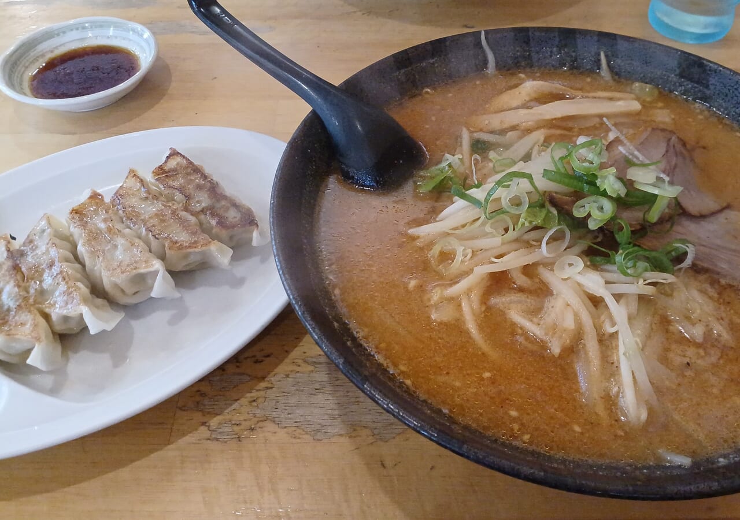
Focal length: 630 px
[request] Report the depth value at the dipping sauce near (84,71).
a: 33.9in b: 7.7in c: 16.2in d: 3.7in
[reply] c
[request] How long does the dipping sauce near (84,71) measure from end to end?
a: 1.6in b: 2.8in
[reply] b
